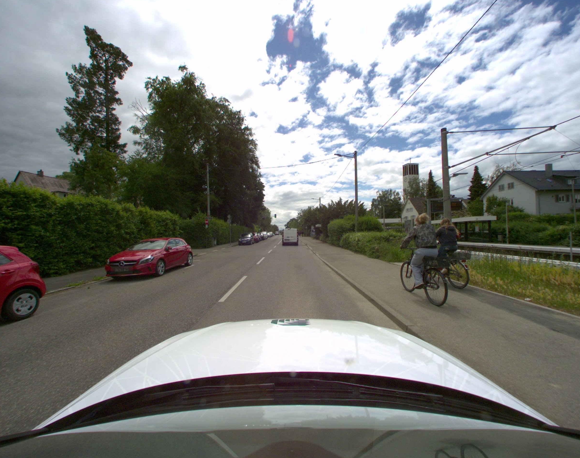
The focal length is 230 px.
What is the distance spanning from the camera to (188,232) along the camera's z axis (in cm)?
2394

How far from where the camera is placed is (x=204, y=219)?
25541 mm

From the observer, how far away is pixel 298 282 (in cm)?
698

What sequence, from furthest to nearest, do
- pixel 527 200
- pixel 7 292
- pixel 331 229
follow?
pixel 527 200
pixel 331 229
pixel 7 292

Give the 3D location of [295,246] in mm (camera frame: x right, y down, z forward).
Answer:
(533, 1864, 24735)

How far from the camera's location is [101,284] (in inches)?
303

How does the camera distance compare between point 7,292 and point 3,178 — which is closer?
point 7,292

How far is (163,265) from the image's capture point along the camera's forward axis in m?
8.94

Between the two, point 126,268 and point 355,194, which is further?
point 355,194

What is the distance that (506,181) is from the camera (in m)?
40.9

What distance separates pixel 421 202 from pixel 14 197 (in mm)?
89129

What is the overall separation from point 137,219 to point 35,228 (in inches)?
220

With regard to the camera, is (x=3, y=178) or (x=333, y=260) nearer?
(x=3, y=178)

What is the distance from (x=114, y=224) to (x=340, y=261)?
1157 cm

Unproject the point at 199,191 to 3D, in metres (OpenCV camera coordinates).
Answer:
(-14.69, -6.05, 37.60)

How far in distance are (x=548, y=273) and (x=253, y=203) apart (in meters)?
48.7

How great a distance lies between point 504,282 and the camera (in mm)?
6118

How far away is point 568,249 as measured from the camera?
1486 cm

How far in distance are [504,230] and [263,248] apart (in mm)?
24025

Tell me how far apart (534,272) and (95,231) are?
16.5m

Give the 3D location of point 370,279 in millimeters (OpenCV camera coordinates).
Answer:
(2396, 1490, 7027)

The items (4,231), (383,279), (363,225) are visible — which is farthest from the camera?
(363,225)

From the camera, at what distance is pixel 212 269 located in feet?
31.9
